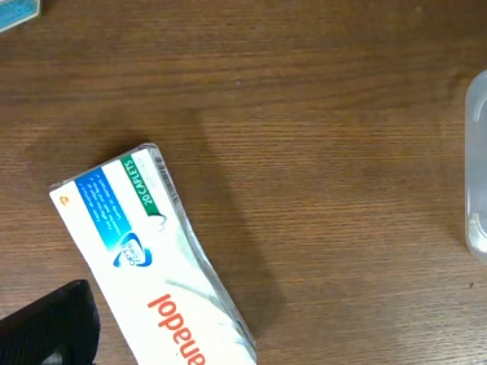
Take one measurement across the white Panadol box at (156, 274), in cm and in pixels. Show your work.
Physical size ≈ 4.7 cm
Edges: (106, 300), (202, 252)
Size in the image = √((202 - 106)² + (300 - 252)²) = 107 px
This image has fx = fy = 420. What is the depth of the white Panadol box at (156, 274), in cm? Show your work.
Distance = focal length · physical size / size in the image = 420 · 4.7 / 107 = 18.4 cm
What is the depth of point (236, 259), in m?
0.23
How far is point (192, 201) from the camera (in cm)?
23.1
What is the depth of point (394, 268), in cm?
24.6
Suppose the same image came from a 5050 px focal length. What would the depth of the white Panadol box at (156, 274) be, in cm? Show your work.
Distance = focal length · physical size / size in the image = 5050 · 4.7 / 107 = 221.8 cm
